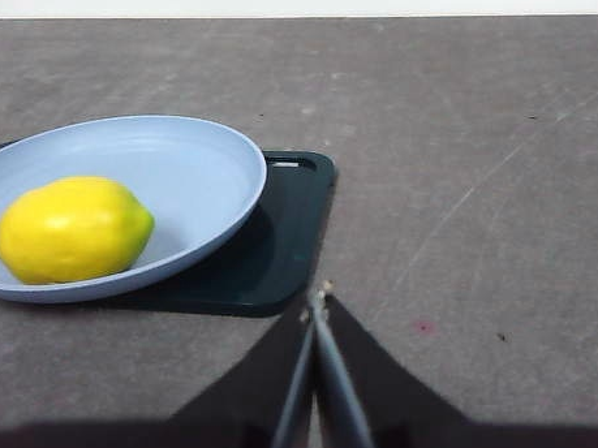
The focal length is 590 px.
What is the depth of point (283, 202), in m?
0.383
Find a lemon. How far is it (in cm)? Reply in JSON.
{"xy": [74, 228], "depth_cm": 28.3}
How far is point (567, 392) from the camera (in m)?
0.255
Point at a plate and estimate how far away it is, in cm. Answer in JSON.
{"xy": [196, 171], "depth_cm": 40.6}
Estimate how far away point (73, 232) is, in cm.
28.3
